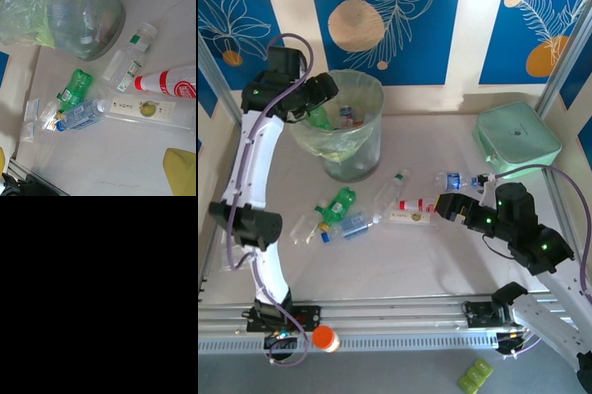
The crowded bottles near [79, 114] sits 40.5cm from the camera.
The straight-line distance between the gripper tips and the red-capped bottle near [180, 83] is 23.1cm.
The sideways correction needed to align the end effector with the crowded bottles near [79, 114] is 1.1cm to the left.
